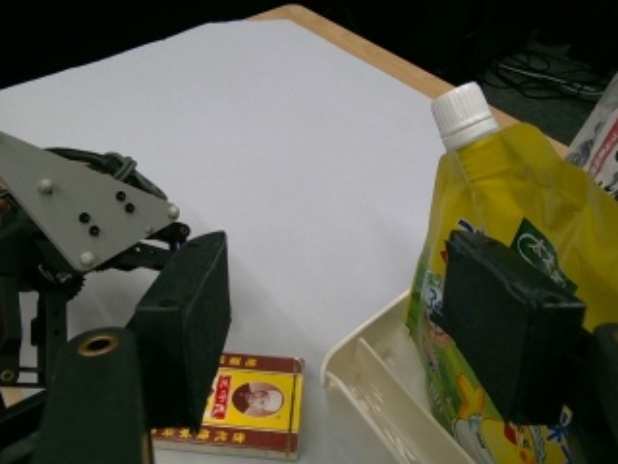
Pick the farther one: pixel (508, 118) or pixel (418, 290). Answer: pixel (508, 118)
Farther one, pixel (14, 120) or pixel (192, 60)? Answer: pixel (192, 60)
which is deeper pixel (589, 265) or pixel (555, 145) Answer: pixel (555, 145)
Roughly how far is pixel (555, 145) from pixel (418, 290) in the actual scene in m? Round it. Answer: 0.34 m
